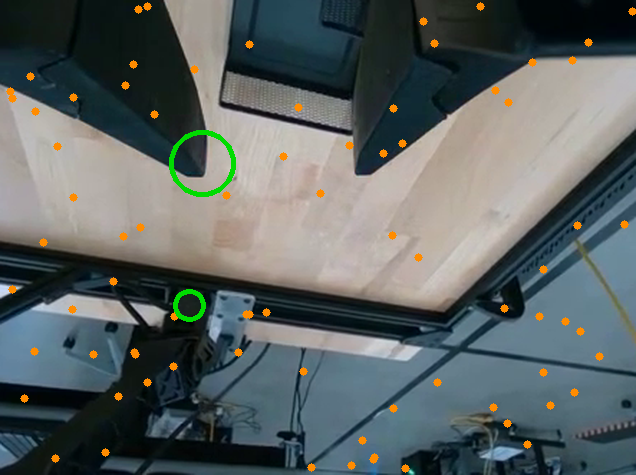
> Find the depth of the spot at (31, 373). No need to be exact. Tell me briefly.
3160mm.
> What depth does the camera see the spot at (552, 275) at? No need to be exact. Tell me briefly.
2173mm from the camera.
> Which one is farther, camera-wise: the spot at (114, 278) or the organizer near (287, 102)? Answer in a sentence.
The spot at (114, 278) is deeper.
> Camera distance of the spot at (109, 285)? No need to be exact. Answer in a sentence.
The depth is 611mm.
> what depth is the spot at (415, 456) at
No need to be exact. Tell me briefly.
Somewhere near 4864mm.
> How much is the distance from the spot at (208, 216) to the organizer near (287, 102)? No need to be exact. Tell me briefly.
~206mm
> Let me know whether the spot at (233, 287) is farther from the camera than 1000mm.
No.
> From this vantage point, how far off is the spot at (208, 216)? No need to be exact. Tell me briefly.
About 523mm from the camera.
